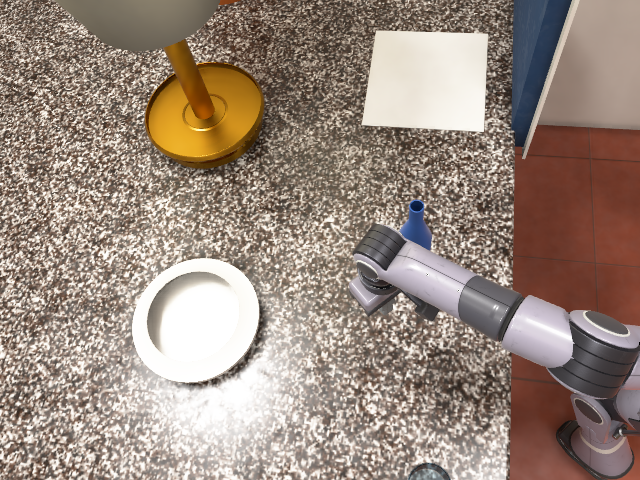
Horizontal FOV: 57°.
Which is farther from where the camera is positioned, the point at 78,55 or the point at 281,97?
the point at 78,55

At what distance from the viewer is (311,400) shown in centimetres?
112.6

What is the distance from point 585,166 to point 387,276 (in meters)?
1.81

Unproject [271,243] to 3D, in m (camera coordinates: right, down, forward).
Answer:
(-0.105, 0.008, 1.285)

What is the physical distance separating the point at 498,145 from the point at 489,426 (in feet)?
2.02

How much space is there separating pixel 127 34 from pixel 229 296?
53.9 centimetres

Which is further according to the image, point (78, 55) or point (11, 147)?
point (78, 55)

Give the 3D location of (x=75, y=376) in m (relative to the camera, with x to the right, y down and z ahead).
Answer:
(-0.495, 0.276, 1.200)

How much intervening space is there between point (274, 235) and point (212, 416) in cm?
39.6

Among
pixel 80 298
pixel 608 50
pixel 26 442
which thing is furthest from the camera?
pixel 608 50

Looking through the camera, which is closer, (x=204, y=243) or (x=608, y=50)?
(x=204, y=243)

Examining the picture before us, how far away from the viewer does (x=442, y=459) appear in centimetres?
105.4

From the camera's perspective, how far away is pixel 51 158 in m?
1.46

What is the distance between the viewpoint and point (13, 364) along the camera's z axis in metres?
1.23

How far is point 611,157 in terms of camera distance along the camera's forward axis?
2305 millimetres

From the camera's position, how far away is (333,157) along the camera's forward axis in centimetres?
136.7

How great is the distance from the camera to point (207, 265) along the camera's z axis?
48.44 inches

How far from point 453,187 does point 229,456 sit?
718 mm

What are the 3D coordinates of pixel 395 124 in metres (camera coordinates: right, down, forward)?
(0.176, -0.269, 1.384)

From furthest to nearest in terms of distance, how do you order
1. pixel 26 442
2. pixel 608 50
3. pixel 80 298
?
pixel 608 50 > pixel 80 298 > pixel 26 442

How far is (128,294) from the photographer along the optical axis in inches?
49.98

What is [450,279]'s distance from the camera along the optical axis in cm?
74.0

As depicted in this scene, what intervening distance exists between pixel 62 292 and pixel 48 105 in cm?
54.5
